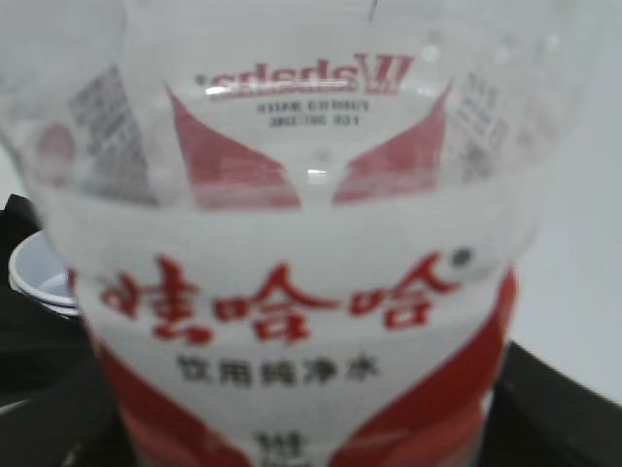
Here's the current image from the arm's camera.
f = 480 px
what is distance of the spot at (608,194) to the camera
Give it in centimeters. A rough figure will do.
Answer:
The spot at (608,194) lies at roughly 32 centimeters from the camera.
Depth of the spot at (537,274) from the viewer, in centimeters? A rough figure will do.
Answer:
From the lens, the spot at (537,274) is about 33 centimeters away.
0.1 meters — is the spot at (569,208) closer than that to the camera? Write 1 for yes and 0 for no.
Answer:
0
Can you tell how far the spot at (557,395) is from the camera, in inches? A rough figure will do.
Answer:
The estimated depth of the spot at (557,395) from the camera is 3 inches.
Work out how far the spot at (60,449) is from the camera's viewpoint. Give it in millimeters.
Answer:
From the viewpoint of this photo, the spot at (60,449) is 59 millimeters away.
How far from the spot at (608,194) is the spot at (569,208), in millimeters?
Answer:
As the crow flies, the spot at (569,208) to the spot at (608,194) is 25 millimeters.
